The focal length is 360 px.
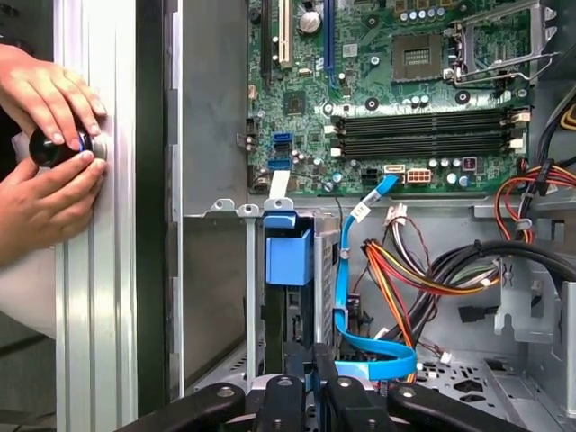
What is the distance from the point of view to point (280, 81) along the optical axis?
340 millimetres

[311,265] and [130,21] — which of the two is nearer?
[311,265]

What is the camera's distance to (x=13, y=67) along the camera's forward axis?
0.368 m

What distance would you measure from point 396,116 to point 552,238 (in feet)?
0.518

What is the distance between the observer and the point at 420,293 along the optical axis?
0.273 metres

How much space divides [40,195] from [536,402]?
483 mm

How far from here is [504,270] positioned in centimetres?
25.3

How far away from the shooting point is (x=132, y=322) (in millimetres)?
416

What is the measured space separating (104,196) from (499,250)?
40.9cm

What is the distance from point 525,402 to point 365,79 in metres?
0.281

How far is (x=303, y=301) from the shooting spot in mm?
200

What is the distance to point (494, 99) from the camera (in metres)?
0.290

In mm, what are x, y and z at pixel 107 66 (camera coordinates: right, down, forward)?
(-215, -184, 419)

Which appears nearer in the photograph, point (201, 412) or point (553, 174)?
point (201, 412)

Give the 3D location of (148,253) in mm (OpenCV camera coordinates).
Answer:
(-79, 19, 202)

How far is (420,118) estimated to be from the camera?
30.1 cm
